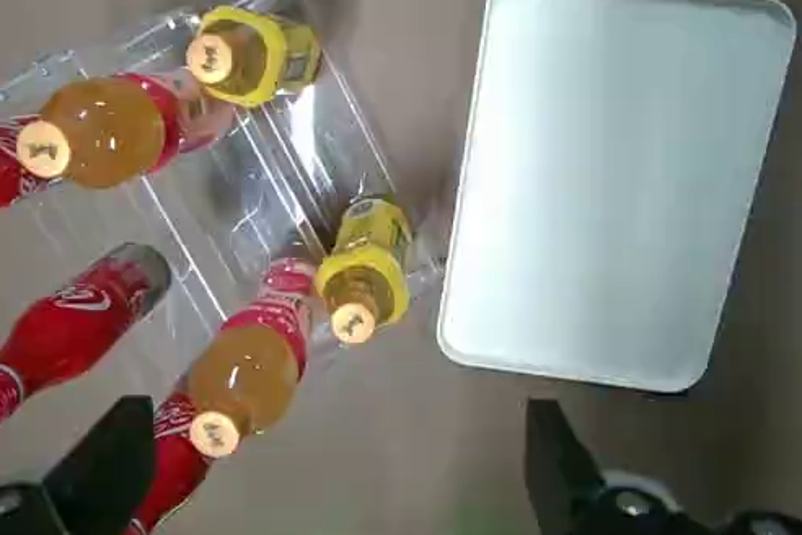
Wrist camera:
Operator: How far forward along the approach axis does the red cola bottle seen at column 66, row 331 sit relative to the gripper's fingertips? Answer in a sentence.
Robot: The remaining forward travel before the fingers are even with the red cola bottle seen at column 66, row 331 is 20.0 centimetres.
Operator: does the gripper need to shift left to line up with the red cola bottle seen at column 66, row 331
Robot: Yes
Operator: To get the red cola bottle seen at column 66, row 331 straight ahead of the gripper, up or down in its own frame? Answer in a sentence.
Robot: In gripper coordinates, the vertical direction toward the red cola bottle seen at column 66, row 331 is down.
